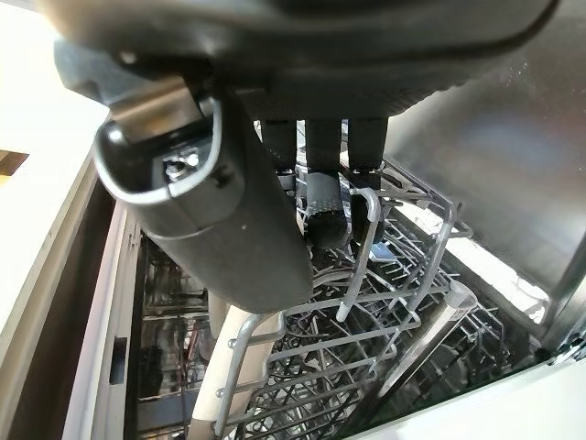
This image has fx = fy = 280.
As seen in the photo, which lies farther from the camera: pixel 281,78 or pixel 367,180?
Pixel 367,180.
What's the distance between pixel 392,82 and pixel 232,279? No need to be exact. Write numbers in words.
Six centimetres.
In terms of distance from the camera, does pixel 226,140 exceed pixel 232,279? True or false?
False.
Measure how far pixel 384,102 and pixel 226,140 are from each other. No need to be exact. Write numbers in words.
Five centimetres.
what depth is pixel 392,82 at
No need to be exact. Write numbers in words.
Six centimetres.
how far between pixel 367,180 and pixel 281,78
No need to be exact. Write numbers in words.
Eight centimetres.
